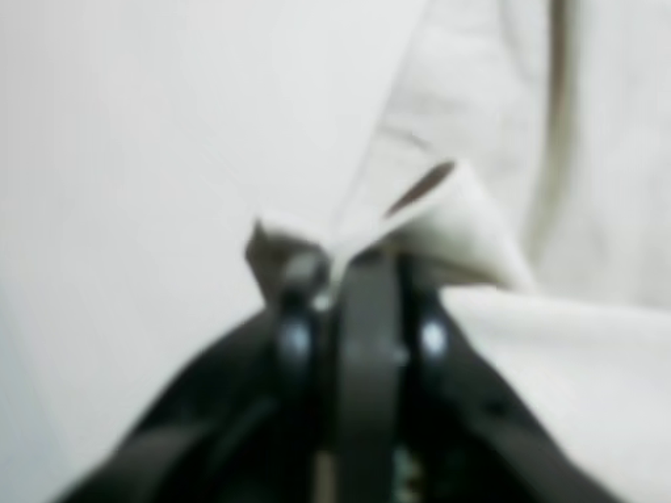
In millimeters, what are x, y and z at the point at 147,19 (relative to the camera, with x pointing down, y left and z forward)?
(-76, 62, 249)

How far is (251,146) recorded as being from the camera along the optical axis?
233 mm

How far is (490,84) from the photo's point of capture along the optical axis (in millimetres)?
219

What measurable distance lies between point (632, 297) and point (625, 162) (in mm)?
39

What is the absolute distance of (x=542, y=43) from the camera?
217 millimetres

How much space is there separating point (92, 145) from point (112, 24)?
4.2 cm

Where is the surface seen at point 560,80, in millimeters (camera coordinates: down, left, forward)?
(-49, -66, 216)

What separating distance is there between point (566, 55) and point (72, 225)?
0.164 m

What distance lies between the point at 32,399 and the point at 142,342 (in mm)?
44

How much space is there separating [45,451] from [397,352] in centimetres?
17.8

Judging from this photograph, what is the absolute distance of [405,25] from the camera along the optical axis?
8.97 inches

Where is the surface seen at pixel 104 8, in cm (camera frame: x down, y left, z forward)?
(-8.1, 7.8, 25.4)

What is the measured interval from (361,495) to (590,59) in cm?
16.2

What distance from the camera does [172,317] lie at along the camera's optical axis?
8.99 inches

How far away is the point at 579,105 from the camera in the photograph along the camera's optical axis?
21.1 cm

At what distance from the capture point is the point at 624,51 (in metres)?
0.211

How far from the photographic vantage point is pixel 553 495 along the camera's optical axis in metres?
0.069

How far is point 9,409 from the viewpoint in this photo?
0.236 m
